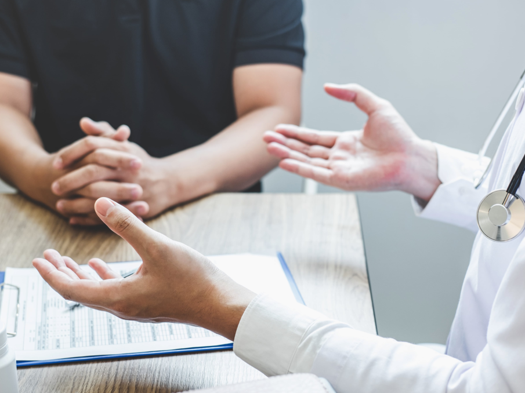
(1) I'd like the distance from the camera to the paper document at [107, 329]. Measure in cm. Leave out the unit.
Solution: 69.3
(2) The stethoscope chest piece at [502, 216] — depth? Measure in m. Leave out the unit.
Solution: 0.620
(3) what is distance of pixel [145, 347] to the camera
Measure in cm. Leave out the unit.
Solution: 66.8
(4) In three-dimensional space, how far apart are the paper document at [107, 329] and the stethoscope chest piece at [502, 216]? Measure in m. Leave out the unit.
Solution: 0.360
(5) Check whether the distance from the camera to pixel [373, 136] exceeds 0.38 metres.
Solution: Yes.
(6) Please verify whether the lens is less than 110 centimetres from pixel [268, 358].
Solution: Yes.
